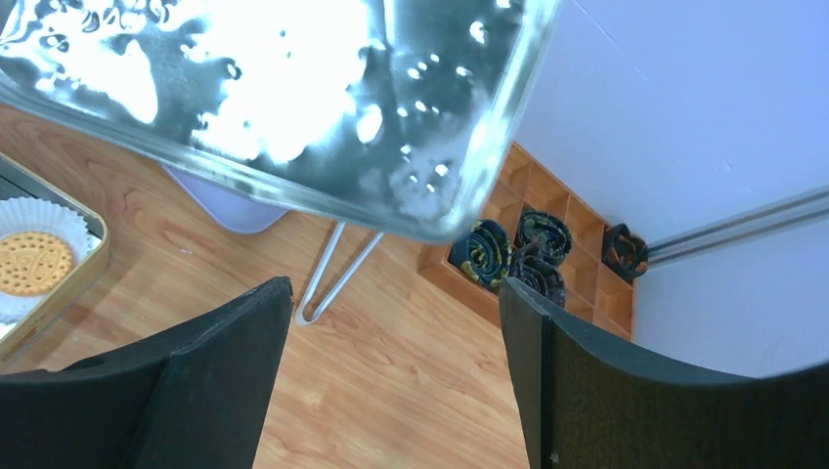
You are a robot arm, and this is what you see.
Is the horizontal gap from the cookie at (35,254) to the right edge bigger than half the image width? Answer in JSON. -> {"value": "yes"}
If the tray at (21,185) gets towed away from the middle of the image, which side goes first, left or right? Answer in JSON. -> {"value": "left"}
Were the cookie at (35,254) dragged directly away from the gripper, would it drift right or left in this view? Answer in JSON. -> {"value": "left"}
